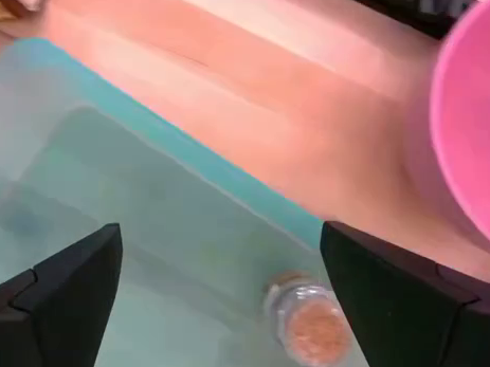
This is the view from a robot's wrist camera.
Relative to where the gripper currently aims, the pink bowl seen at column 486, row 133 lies 16.3 cm right and 1.1 cm up.
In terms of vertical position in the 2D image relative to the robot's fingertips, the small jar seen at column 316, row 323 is further down.
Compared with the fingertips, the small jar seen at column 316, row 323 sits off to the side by 4.2 cm right.
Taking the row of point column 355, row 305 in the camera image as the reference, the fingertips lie above it.
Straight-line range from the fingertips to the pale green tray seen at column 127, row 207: 12.8 cm.
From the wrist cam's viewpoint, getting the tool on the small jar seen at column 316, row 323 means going down.
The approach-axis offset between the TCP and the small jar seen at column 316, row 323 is 2.6 cm.
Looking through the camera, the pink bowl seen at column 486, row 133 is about 20.6 cm away.
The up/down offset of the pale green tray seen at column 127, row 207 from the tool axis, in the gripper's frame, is 3.8 cm down.
